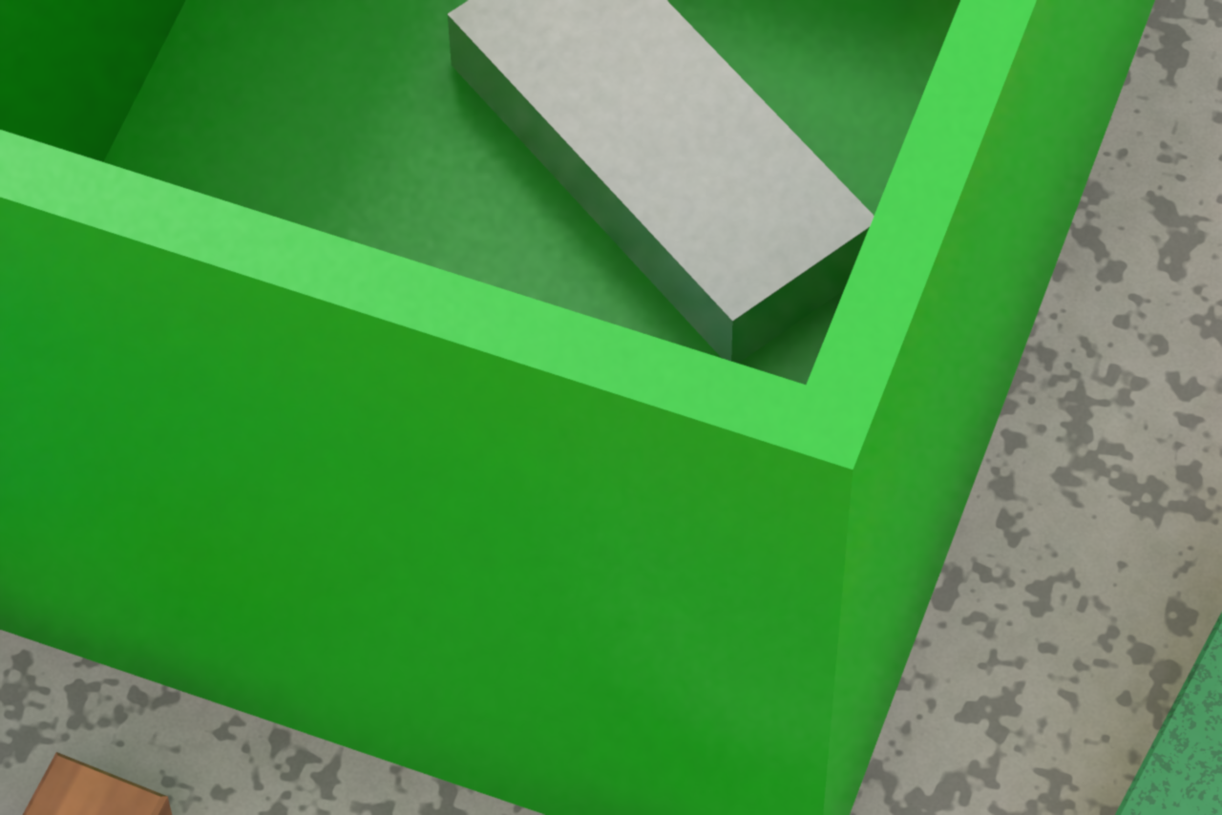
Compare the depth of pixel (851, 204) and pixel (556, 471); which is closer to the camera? Pixel (556, 471) is nearer the lens.
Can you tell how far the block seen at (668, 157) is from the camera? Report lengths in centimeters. About 84.2 centimeters.
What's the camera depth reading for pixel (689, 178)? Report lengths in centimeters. Approximately 83.9 centimeters.
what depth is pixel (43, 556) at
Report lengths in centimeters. Estimated at 77.8 centimeters.
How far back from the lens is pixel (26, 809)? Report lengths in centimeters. Around 78.2 centimeters.
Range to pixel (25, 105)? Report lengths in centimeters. About 80.8 centimeters.
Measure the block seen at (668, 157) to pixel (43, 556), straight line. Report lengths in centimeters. Around 15.2 centimeters, point to point.
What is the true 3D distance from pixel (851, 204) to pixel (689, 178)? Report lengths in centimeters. Around 3.2 centimeters, point to point.
